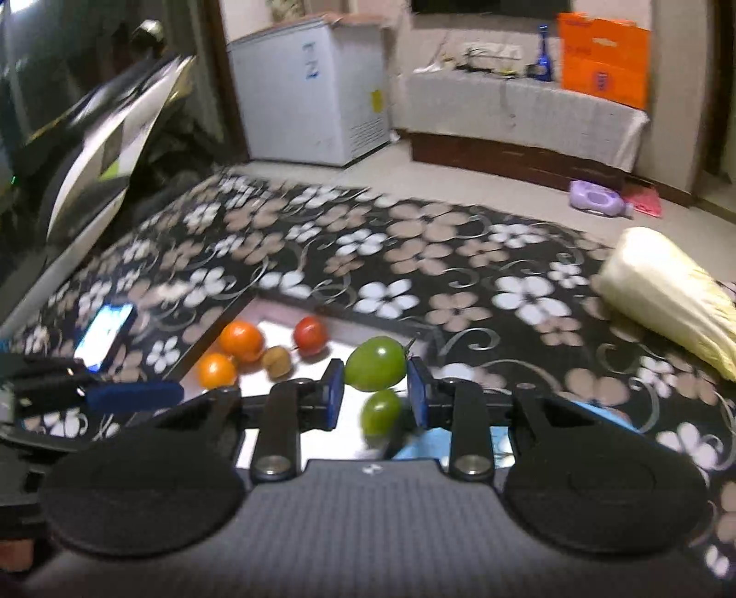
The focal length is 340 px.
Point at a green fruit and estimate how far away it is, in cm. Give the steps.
Position in the image: (376, 364)
Edges: (375, 337), (375, 390)
Apparent size = 390 - 337 = 53 px
Physical size ≈ 2.3 cm
Depth = focal length * physical size / apparent size = 340 * 2.3 / 53 = 14.8 cm
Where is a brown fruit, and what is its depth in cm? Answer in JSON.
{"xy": [277, 360], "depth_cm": 25.6}
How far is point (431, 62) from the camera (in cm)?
175.0
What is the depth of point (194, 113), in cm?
109.2
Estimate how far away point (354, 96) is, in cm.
168.6
